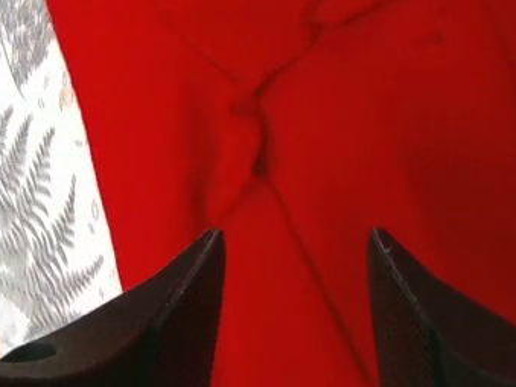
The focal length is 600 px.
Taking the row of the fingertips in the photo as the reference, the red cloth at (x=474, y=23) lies above it.
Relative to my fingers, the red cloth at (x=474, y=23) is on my right.
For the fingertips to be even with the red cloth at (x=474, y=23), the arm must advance 0.075 meters.
